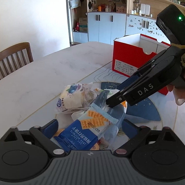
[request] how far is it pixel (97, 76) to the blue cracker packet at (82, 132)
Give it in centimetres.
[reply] Around 22.9 centimetres, point to point.
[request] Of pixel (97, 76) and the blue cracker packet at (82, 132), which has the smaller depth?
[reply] The blue cracker packet at (82, 132).
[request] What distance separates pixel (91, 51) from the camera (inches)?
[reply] 20.0 inches.
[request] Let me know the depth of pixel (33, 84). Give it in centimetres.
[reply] Looks like 31.1 centimetres.
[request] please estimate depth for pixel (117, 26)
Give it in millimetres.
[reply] About 1812 millimetres from the camera.
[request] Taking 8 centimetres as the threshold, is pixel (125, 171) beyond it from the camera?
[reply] Nope.
